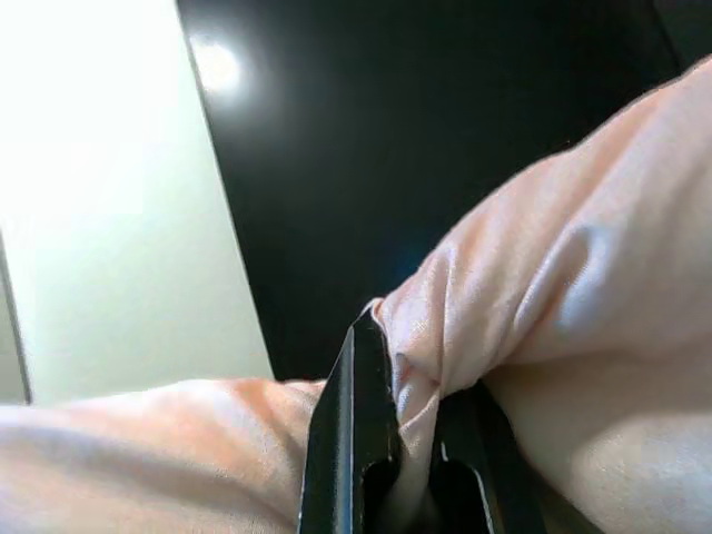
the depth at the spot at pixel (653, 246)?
6 cm
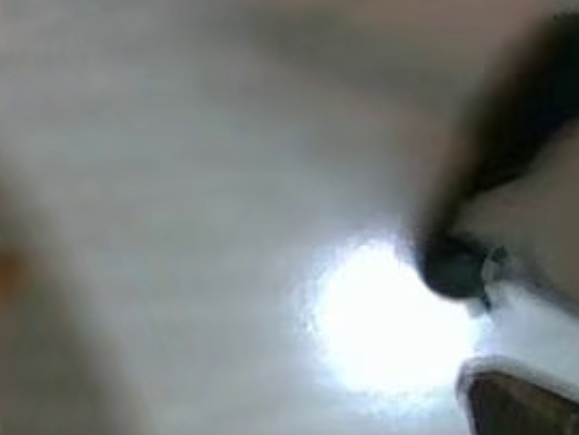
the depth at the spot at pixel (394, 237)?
66 cm
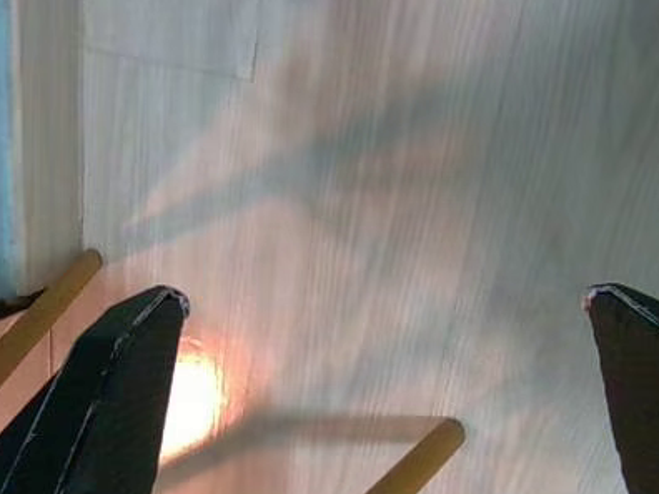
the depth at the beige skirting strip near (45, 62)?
55 cm
